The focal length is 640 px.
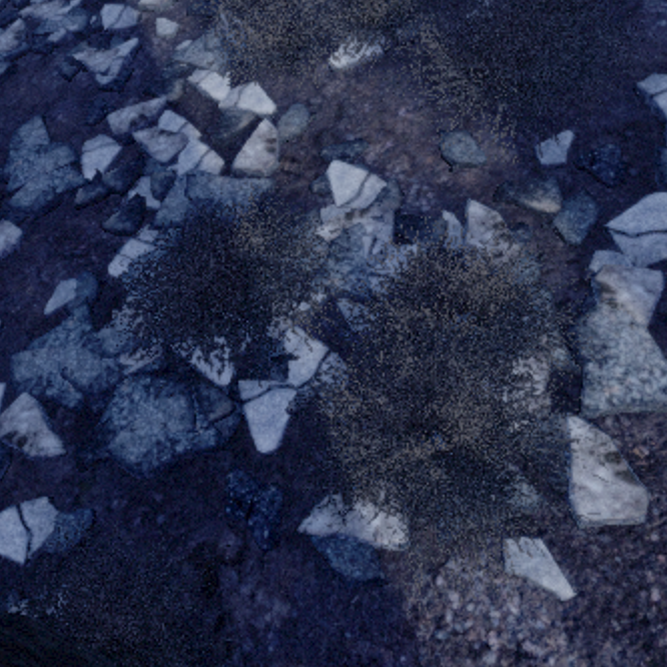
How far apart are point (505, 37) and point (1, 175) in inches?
150

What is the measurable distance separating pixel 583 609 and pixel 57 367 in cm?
299

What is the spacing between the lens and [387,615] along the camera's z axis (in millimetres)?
3031

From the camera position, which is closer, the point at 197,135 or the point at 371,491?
the point at 371,491

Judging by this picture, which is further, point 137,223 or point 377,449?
point 137,223

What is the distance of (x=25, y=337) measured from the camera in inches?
157

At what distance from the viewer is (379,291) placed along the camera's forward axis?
3693mm

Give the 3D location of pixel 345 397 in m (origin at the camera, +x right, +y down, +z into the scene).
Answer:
(0.04, 0.32, 3.37)

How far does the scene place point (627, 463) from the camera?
3260mm

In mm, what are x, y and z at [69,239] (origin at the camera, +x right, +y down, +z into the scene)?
(-1919, -684, 4355)

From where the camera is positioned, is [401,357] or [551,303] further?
[551,303]

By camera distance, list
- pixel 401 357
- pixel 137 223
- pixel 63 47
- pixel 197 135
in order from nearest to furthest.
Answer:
1. pixel 401 357
2. pixel 137 223
3. pixel 197 135
4. pixel 63 47

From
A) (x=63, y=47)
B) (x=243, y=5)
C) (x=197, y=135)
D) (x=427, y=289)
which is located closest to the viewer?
(x=427, y=289)

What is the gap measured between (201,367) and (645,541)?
7.41ft

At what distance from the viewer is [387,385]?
3226 millimetres

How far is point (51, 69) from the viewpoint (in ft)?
17.7

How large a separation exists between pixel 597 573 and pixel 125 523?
2.23 m

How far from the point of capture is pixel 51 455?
3.50 meters

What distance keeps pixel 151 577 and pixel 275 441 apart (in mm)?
910

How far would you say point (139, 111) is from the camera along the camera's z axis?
479 centimetres

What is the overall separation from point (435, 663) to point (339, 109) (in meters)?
3.49

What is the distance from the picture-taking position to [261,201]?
423cm

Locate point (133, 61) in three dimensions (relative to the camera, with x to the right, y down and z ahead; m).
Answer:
(-1.75, -2.38, 5.26)
